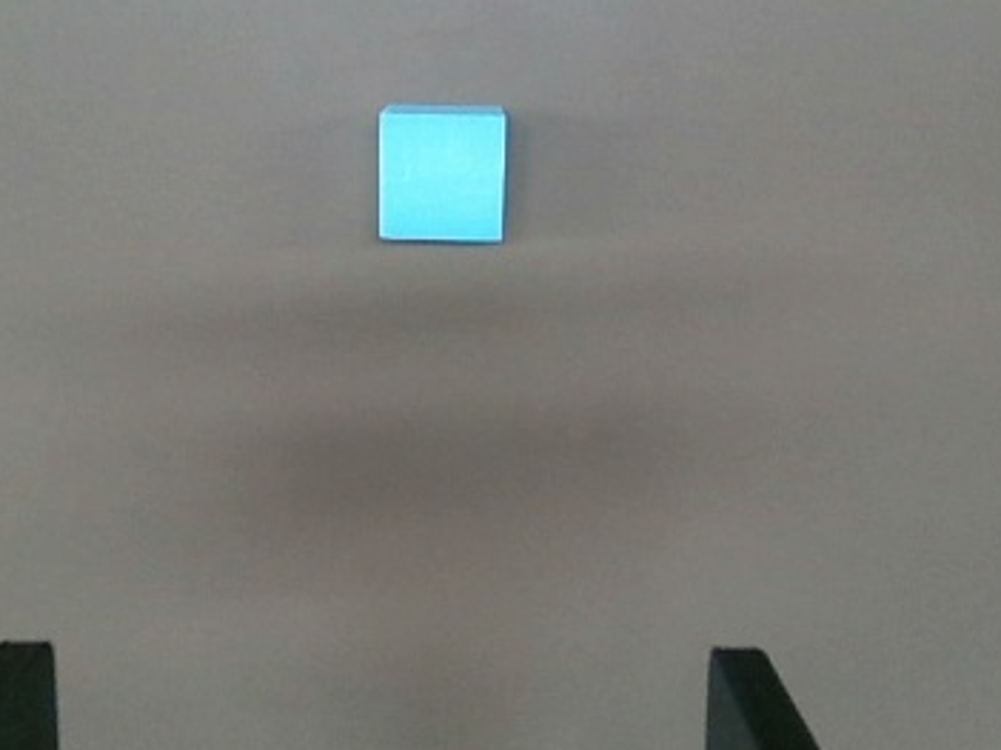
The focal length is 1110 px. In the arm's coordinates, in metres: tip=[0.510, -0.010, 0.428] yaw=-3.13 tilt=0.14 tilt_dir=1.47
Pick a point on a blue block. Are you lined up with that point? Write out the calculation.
Blue block: pixel (437, 152)
Where the gripper would land: (446, 203)
Gap right in the image ≈ -0.004 m
Gap up in the image ≈ 0.025 m
Image right, in the arm's axes = (cos(yaw), sin(yaw)) = (cos(-3.13), sin(-3.13)) = (-1.000, -0.012)
Image up, in the arm's axes = (-sin(yaw), cos(yaw)) = (0.012, -1.000)
Move = gap right × image right + gap up × image up = -0.004 × (-1.000, -0.012) + 0.025 × (0.012, -1.000) = (0.004, -0.025) m
Target = tip + move = (0.510, -0.010) + (0.004, -0.025) = (0.514, -0.035) m
Distance to move = √(0.004² + (-0.025)²) = 0.025 m
Lined up (within 0.02 m)? 0.025 ≥ 0.02, so no
